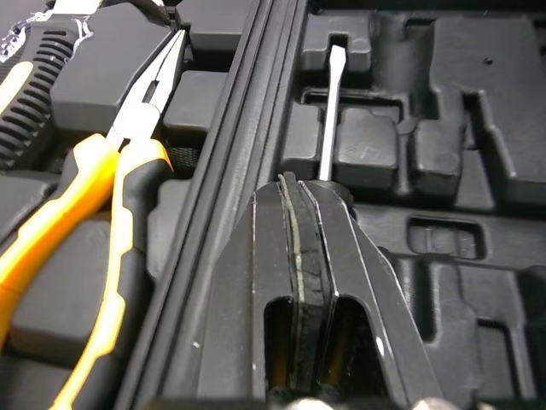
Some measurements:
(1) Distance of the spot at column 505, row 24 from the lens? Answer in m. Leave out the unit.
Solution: 0.144
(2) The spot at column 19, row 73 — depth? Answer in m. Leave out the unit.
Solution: 0.141
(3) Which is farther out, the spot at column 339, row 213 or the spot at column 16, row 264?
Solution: spot at column 16, row 264
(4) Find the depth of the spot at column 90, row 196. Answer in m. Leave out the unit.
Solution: 0.108
